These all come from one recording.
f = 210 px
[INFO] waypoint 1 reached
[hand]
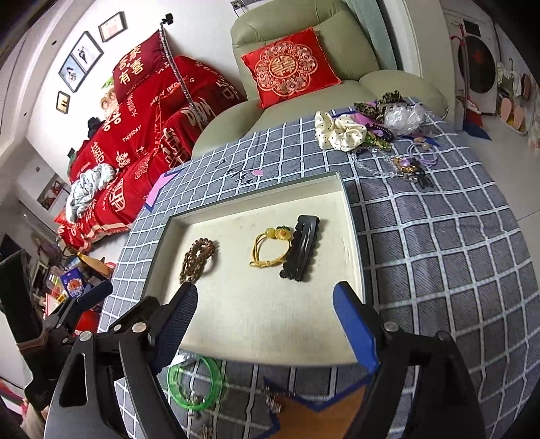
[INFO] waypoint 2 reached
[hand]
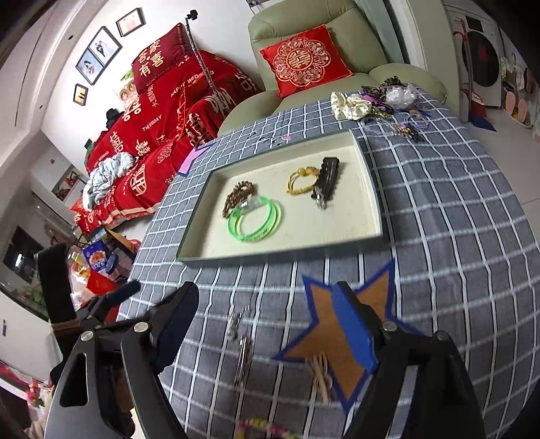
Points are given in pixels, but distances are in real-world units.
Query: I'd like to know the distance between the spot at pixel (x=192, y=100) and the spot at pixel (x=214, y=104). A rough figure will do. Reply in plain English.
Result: Just about 16 centimeters.
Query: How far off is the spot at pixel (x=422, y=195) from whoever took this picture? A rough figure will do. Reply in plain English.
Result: It's 21 centimeters away.
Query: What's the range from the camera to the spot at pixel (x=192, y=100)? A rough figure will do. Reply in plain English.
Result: It's 97 centimeters away.
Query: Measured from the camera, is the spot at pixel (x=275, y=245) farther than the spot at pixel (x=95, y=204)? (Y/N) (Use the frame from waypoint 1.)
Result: N
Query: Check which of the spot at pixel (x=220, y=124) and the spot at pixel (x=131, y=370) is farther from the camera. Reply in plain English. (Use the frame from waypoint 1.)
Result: My answer is the spot at pixel (x=220, y=124).
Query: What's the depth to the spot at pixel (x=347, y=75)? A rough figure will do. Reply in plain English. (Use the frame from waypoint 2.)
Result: I'd estimate 74 centimeters.
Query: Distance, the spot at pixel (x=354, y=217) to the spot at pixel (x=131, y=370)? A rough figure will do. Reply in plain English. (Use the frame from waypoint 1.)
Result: About 25 centimeters, straight-line.
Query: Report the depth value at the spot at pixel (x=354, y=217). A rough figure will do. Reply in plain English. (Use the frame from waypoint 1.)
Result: 23 centimeters, roughly.
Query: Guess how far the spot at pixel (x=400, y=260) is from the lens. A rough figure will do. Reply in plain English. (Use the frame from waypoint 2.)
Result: 19 centimeters from the camera.
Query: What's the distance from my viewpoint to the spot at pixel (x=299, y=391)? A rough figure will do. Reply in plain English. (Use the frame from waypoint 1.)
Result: That's 15 centimeters.
